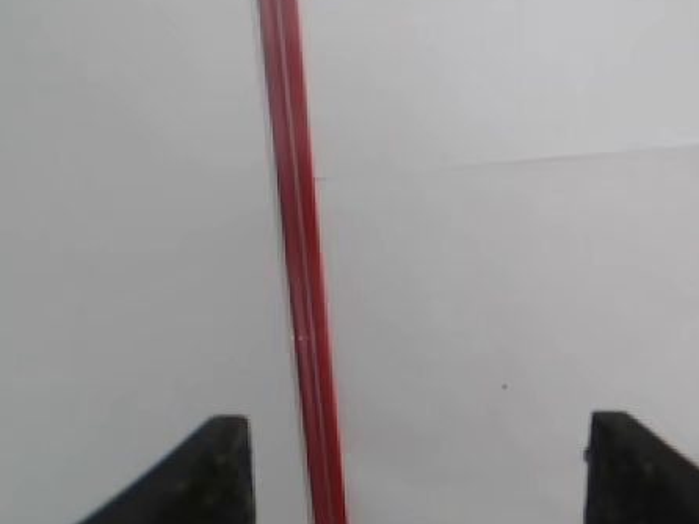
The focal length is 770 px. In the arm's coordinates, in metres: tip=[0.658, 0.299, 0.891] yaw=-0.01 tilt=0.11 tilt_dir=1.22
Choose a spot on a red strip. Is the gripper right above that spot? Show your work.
Red strip: at (317, 425)
Where the gripper would land: (400, 285)
Offset right in the picture ≈ -0.027 m
Offset up in the picture ≈ -0.045 m
Picture right, in the arm's axes = (cos(yaw), sin(yaw)) = (cos(-0.01), sin(-0.01)) = (1.000, -0.010)
Picture up, in the arm's axes = (-sin(yaw), cos(yaw)) = (0.010, 1.000)
Move = offset right × picture right + offset up × picture up = -0.027 × (1.000, -0.010) + (-0.045) × (0.010, 1.000) = (-0.027, -0.045) m
New position = tip + move = (0.658, 0.299) + (-0.027, -0.045) = (0.631, 0.254) m
Length of the move = √((-0.027)² + (-0.045)²) = 0.052 m
Lined up (within 0.02 m)? 0.052 ≥ 0.02, so no
